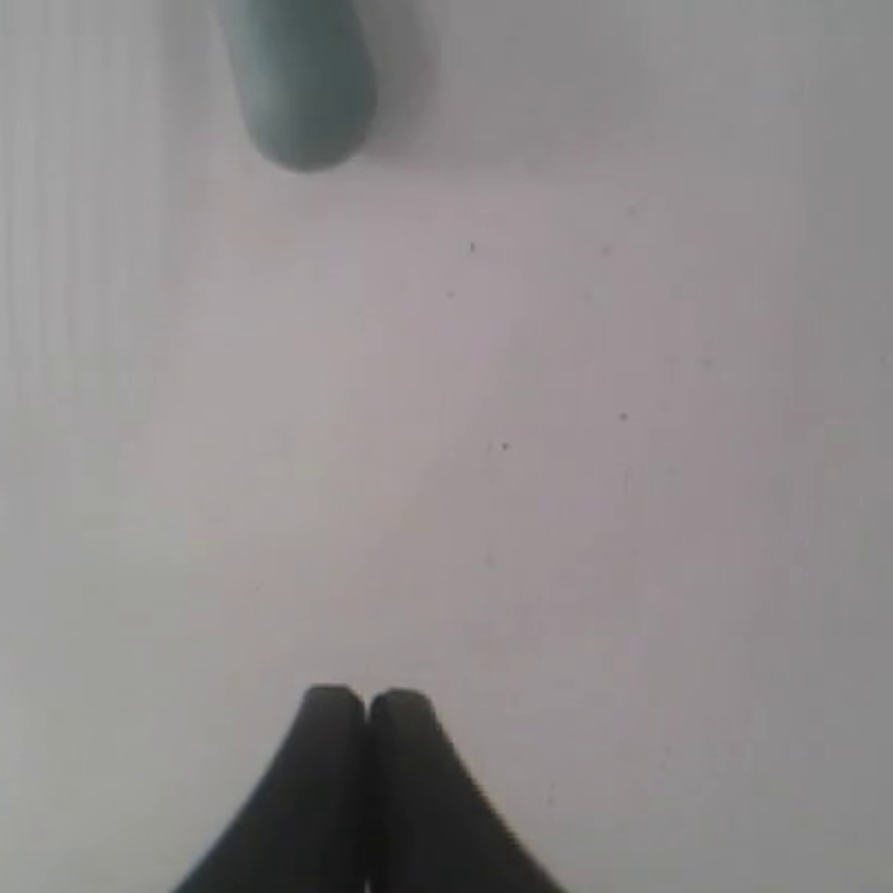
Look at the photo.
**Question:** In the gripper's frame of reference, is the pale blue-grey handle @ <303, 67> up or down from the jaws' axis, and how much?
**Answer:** up: 0.075 metres

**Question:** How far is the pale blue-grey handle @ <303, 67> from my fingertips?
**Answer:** ~0.125 metres

